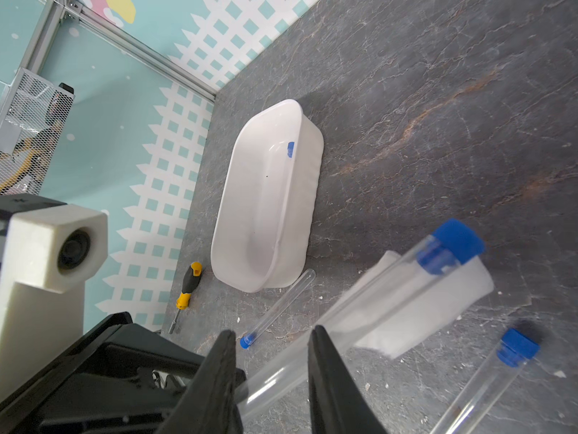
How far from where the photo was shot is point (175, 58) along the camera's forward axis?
692 millimetres

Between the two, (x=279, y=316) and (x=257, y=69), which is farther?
(x=257, y=69)

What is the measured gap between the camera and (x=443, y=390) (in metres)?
0.202

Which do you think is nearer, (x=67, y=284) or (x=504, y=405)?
(x=67, y=284)

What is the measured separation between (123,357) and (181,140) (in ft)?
2.458

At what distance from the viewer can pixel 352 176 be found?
30.8 centimetres

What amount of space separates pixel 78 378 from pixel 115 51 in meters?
0.819

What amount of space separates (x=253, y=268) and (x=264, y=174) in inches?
6.16

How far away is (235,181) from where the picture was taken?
0.412 m

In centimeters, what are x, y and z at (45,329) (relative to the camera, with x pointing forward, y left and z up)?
(11.1, 12.0, -5.2)

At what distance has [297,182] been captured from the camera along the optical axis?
300 millimetres

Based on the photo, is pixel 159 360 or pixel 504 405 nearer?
pixel 159 360

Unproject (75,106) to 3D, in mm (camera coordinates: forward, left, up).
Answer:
(567, 547, 264)

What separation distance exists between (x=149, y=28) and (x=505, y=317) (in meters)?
0.862

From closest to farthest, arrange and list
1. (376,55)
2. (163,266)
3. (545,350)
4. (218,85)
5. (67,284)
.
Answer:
(67,284)
(545,350)
(376,55)
(163,266)
(218,85)

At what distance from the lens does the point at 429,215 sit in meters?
0.237

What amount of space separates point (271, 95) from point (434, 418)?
19.94 inches

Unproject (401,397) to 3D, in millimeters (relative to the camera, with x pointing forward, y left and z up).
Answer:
(219, -94, -143)

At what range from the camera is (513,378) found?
0.178 m

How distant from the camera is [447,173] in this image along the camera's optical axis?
23.5 cm

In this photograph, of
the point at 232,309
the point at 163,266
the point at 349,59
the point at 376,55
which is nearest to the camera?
the point at 376,55

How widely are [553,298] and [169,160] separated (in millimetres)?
808

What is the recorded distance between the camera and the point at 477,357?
0.632 ft
